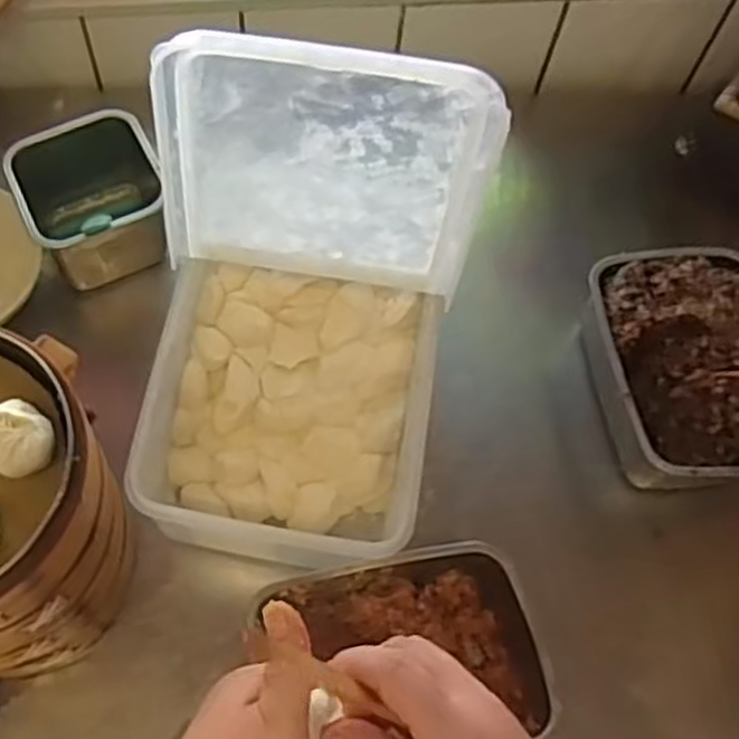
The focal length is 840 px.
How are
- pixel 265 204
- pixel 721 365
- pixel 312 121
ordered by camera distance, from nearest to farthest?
pixel 312 121 < pixel 265 204 < pixel 721 365

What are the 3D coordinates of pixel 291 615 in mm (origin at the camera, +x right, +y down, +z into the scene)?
(-40, 120, 405)

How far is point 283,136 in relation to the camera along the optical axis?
52.3 centimetres

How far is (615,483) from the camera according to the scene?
69.0 cm

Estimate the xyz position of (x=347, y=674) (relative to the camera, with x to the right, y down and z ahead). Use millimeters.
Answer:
(-13, 142, 391)

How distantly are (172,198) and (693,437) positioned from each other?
1.380 feet

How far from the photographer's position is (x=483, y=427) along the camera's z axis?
2.278ft

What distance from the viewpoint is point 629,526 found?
0.674 metres

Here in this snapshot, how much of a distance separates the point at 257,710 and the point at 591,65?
79.1 cm

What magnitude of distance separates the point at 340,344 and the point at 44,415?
0.860 ft

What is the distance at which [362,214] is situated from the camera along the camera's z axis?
0.574 m

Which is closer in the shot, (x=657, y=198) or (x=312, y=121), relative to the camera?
(x=312, y=121)

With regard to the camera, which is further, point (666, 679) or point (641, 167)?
point (641, 167)

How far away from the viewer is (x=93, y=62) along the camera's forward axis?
2.681ft

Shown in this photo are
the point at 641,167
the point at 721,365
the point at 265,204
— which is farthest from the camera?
the point at 641,167

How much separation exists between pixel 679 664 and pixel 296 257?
402 mm

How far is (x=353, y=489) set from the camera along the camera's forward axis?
25.31 inches

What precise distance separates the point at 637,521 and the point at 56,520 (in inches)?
17.47

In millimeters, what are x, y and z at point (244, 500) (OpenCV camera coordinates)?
(-99, 101, 633)

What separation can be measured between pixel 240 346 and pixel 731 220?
60.0 cm

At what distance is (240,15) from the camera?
0.789 m

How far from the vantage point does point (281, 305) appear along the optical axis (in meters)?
0.670

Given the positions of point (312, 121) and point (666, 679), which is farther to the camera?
point (666, 679)
